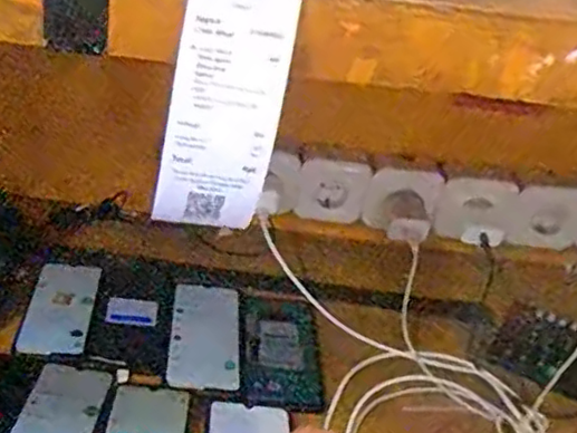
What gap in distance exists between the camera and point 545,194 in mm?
857

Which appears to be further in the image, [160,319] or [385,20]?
[160,319]

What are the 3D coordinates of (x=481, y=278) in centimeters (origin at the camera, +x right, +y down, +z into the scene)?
(22.3, 7.9, 88.2)

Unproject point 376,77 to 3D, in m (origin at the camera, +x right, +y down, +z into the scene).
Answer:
(0.043, -0.072, 0.390)

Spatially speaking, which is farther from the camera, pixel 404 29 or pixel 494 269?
pixel 494 269

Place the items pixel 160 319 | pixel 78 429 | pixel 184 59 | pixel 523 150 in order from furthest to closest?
1. pixel 523 150
2. pixel 160 319
3. pixel 78 429
4. pixel 184 59

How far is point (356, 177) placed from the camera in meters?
0.844

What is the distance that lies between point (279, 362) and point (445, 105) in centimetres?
34.3

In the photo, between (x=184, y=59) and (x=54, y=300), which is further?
(x=54, y=300)

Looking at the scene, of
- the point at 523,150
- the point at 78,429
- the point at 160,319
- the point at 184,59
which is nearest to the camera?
the point at 184,59

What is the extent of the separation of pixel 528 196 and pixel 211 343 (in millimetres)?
411

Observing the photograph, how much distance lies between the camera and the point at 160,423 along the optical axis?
0.579 metres

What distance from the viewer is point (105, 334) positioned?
26.31 inches

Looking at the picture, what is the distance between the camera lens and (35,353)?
2.069 feet

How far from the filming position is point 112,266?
77.5cm

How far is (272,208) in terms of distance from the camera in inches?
31.31

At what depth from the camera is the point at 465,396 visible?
2.135 ft

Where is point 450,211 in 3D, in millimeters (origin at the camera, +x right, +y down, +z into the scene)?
(181, -2, 864)

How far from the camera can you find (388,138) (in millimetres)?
826

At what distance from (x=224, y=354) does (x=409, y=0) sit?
0.408 meters

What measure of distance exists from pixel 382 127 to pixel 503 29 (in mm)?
436

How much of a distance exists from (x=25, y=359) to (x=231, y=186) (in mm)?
367

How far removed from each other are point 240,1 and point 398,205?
1.762 ft
